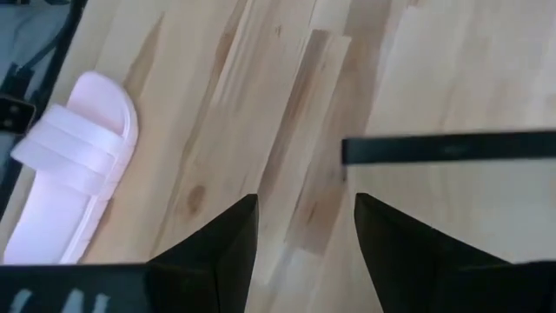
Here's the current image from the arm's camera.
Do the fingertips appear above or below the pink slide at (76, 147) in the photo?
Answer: Below.
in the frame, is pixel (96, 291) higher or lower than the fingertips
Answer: Lower.
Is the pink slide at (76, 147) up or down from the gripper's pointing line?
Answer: Down.
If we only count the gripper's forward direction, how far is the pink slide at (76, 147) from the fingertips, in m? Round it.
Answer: 0.18 m.
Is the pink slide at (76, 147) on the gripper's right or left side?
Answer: Left.
